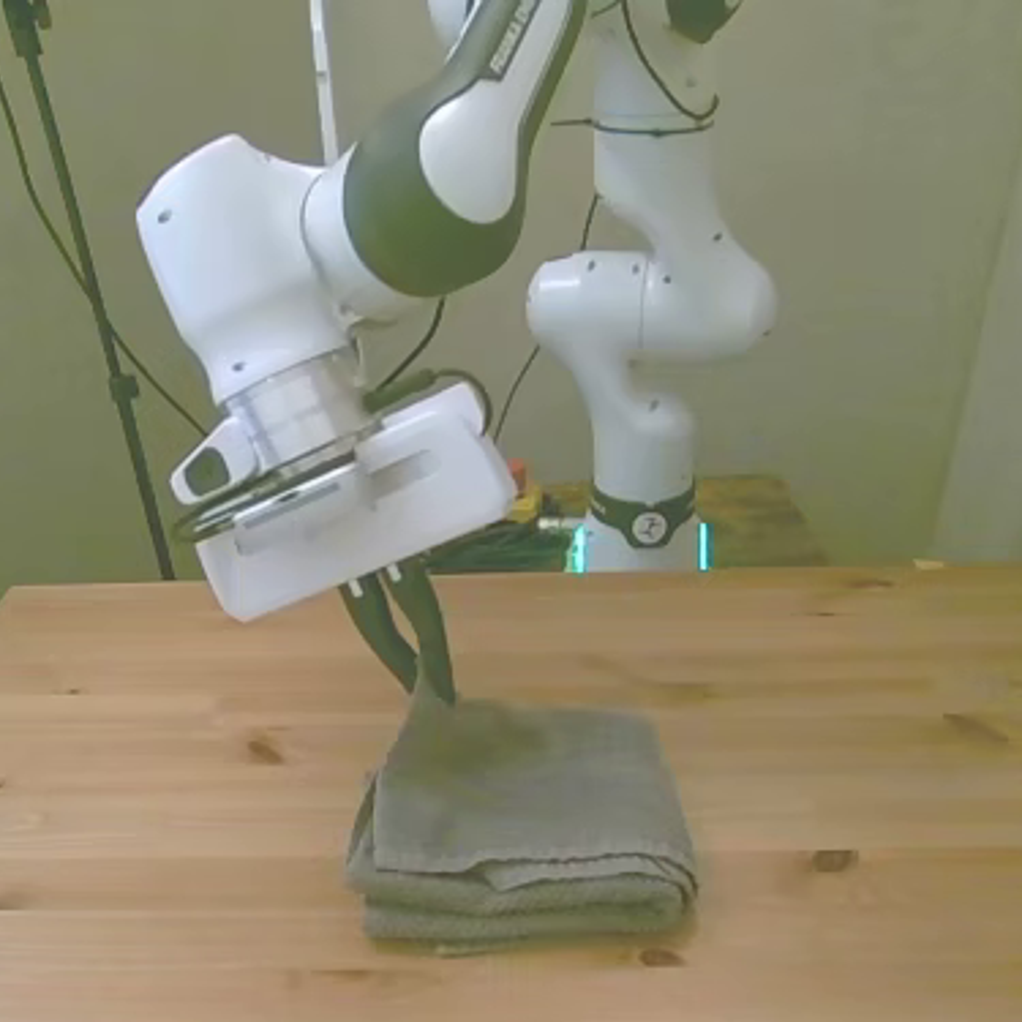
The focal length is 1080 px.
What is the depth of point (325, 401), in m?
0.603
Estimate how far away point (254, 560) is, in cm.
66.1
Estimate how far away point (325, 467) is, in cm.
62.0
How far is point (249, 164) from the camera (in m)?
0.589
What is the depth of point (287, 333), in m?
0.595
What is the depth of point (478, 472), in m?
0.614
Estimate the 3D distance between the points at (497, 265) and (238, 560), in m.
0.234
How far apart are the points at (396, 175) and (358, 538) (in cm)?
20.1
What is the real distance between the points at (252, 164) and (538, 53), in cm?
17.6
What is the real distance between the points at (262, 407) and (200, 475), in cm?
6.4
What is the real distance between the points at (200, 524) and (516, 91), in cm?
30.6
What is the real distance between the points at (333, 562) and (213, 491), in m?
0.081
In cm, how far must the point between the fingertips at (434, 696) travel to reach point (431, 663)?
2.9
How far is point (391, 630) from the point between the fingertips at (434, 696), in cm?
5.4
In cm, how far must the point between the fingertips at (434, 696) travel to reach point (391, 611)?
6.1
